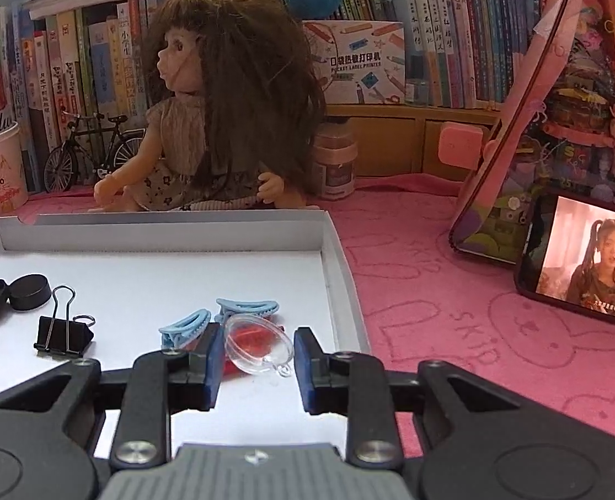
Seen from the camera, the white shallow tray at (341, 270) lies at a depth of 9.8 inches.
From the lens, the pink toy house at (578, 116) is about 10.0 inches away.
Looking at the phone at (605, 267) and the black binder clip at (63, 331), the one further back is the phone.
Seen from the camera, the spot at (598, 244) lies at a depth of 9.7 inches.
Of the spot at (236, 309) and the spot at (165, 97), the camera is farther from the spot at (165, 97).
